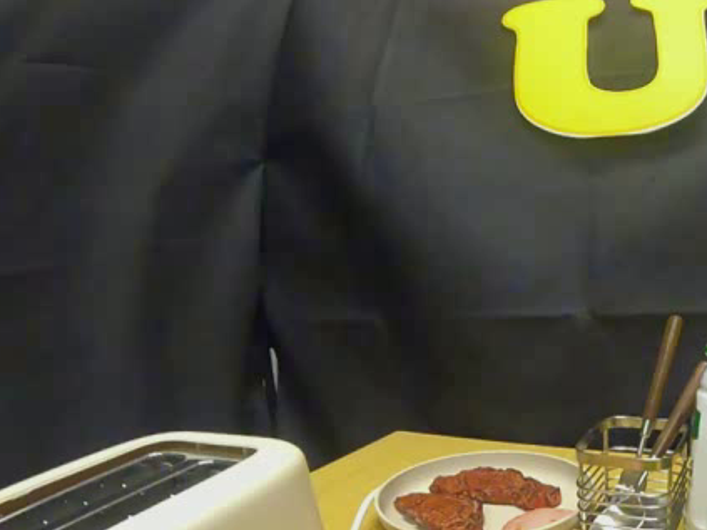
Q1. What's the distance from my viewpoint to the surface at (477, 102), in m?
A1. The camera is 0.76 m from the surface at (477, 102).

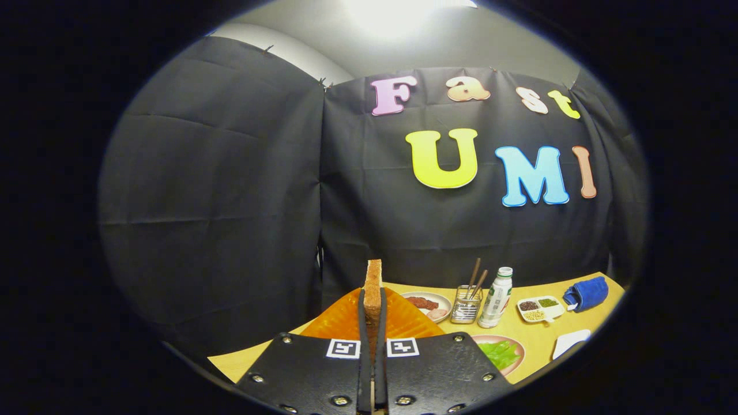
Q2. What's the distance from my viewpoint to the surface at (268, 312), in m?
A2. The camera is 0.54 m from the surface at (268, 312).

